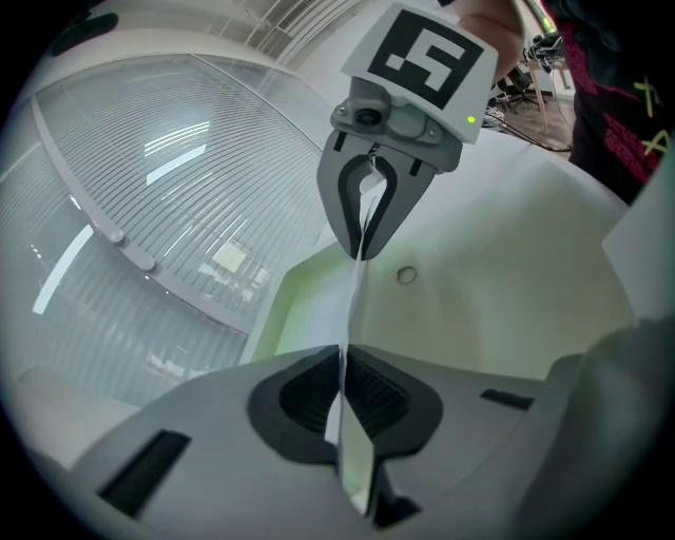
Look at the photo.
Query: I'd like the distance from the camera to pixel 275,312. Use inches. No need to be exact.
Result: 10 in or so.
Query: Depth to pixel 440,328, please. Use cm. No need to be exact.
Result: It's roughly 11 cm from the lens.
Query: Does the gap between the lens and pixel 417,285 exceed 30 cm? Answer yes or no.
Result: no
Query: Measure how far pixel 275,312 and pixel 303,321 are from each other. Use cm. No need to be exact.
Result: Estimated: 5 cm.
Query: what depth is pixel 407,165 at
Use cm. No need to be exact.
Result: About 10 cm.
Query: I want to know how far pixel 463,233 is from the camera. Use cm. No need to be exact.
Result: It's roughly 14 cm from the lens.
